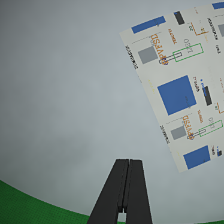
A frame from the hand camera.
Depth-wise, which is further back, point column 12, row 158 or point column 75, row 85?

Point column 12, row 158.

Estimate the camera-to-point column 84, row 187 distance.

23.9 cm.

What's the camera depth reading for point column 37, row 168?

24.6 cm.

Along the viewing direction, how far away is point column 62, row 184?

24.8 cm.

